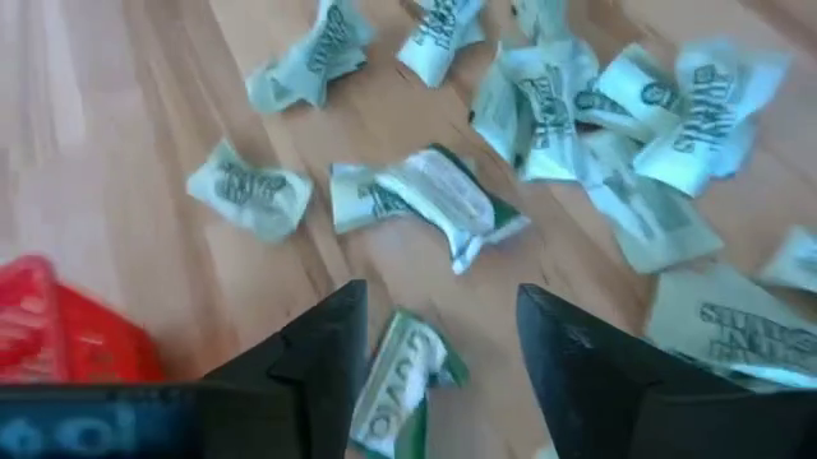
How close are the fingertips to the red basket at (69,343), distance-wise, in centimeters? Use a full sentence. The distance from the fingertips to the red basket at (69,343) is 11.3 centimeters.
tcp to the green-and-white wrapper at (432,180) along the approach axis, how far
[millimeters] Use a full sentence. For the fingertips to be even with the green-and-white wrapper at (432,180), the arm must advance 64 millimeters.
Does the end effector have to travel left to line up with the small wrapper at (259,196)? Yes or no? yes
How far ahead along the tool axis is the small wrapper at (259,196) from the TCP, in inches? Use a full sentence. The approach depth from the fingertips to the small wrapper at (259,196) is about 3.2 inches.
